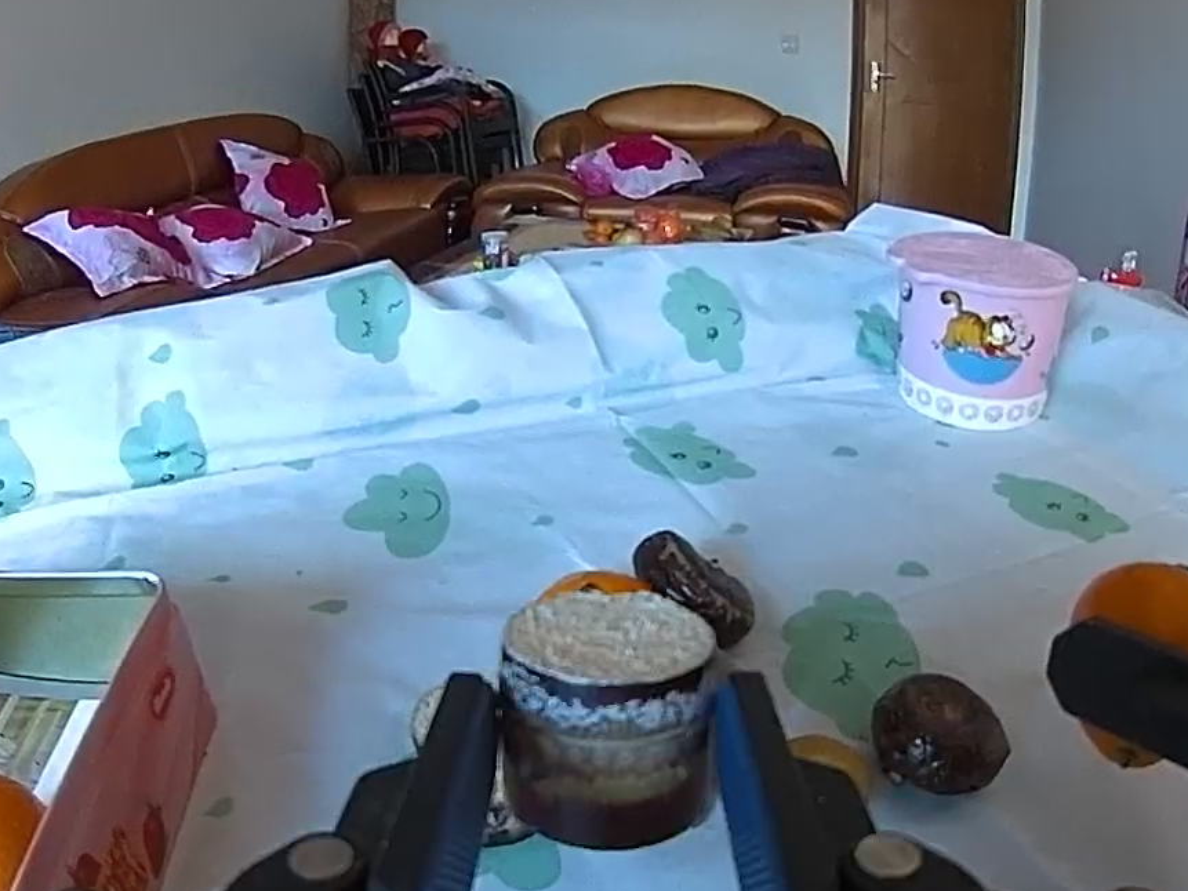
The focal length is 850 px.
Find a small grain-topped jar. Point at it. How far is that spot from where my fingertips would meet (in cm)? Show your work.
Where the fingertips would meet: at (602, 704), depth ≈ 13.1 cm
Small grain-topped jar: at (600, 676), depth ≈ 11.4 cm
Forward = object depth − fingertip depth = 11.4 − 13.1 = -1.7 cm
Right of the fingertips ≈ 0.0 cm
Down from the fingertips ≈ -0.8 cm
Total distance = √(forward² + right² + down²) = √((-1.7)² + 0.0² + (-0.8)²) = 1.9 cm
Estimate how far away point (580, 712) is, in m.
0.11
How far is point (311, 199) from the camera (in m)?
2.86
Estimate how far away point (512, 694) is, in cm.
11.8
